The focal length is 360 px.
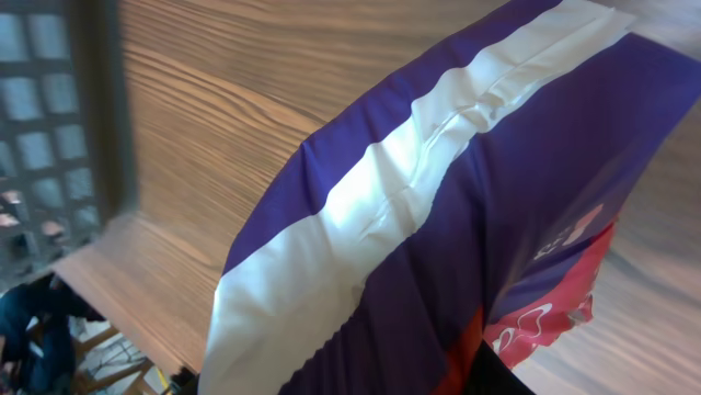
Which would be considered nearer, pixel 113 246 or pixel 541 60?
pixel 541 60

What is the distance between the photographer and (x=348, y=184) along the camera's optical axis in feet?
0.324

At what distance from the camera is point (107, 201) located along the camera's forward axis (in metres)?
0.311

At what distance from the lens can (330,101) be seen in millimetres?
195

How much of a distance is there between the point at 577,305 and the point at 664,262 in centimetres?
4.9

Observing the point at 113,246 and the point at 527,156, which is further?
the point at 113,246

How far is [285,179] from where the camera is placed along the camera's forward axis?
106mm

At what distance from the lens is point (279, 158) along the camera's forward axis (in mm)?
229

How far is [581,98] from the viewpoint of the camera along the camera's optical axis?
104 millimetres

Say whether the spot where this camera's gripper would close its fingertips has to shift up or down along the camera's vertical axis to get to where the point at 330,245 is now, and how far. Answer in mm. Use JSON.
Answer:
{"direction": "up", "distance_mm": 22}

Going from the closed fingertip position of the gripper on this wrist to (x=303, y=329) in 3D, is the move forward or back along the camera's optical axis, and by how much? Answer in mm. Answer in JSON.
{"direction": "back", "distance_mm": 18}

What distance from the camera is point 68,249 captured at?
0.972 feet

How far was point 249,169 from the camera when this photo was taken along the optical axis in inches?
9.82

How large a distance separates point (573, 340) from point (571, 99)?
125 millimetres

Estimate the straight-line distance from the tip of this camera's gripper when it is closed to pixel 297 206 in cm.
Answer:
3.5

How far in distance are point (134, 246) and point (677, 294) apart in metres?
0.455

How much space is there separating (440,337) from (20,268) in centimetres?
33.4

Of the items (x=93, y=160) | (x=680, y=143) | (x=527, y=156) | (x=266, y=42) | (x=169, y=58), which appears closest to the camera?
(x=527, y=156)

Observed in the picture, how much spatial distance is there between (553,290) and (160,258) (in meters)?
0.373

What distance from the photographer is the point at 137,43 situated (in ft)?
0.872

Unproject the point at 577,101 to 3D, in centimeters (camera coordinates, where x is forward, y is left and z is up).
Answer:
(10.4, -6.6, 2.8)

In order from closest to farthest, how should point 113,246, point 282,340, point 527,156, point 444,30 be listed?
point 282,340 < point 527,156 < point 444,30 < point 113,246

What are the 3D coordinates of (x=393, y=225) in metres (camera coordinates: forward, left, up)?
(0.090, -0.011, -0.007)

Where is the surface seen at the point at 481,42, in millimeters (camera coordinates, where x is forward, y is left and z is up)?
(113, -41, 50)

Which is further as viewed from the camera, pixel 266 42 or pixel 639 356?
pixel 266 42

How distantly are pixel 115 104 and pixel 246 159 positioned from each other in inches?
5.39

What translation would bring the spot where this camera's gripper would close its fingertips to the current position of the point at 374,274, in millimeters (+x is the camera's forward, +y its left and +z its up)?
(-14, -6, 16)
